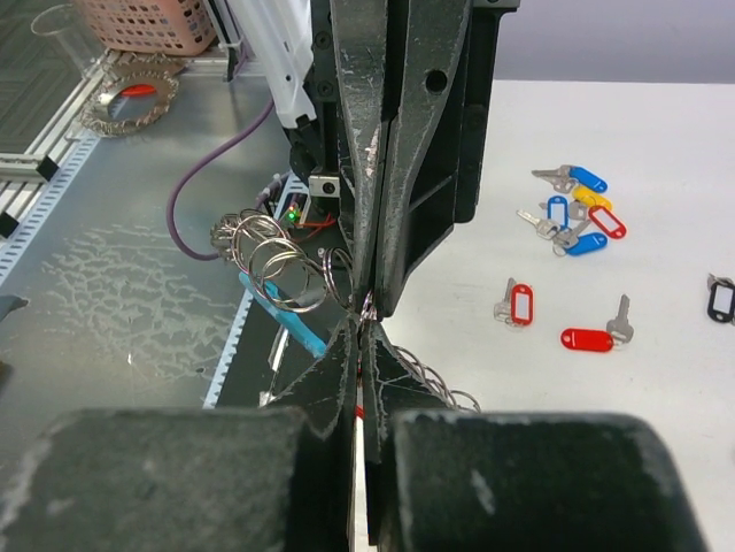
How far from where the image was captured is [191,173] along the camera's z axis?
63.3 cm

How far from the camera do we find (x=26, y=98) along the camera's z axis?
2199mm

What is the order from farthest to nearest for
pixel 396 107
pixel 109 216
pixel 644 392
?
pixel 109 216 → pixel 644 392 → pixel 396 107

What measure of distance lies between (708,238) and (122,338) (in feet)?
2.170

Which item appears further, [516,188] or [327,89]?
[516,188]

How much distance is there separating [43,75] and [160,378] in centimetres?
258.1

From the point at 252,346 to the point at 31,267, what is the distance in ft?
1.126

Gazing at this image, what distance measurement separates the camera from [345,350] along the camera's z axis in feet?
0.370

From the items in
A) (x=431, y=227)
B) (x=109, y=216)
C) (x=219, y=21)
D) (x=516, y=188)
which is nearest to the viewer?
(x=431, y=227)

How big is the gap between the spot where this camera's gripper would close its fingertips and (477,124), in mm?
94

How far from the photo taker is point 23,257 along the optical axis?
1.947 feet

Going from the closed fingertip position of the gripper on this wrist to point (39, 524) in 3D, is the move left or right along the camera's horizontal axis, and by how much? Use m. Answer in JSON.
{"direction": "left", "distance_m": 0.020}

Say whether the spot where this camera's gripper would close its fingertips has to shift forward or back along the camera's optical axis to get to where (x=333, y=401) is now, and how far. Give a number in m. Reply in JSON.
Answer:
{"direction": "back", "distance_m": 0.068}

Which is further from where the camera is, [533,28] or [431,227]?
[533,28]

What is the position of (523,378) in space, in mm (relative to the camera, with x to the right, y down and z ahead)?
(151, 98, 433)

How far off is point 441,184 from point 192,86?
71.0cm

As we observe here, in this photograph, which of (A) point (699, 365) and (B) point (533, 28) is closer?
(A) point (699, 365)

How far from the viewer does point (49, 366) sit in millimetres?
503

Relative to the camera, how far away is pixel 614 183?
53.6 cm

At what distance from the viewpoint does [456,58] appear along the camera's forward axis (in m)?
0.150

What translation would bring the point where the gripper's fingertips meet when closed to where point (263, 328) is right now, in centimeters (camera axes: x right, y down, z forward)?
(-11.2, 3.9, 34.3)

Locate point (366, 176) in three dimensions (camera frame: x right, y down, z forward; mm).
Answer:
(0, -33, 147)

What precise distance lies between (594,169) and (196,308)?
1.665ft

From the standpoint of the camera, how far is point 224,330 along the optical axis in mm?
499

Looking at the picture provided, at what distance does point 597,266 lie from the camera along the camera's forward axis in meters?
0.483

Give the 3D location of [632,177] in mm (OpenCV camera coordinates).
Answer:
(320, -120, 536)

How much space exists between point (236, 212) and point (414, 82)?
1.611 feet
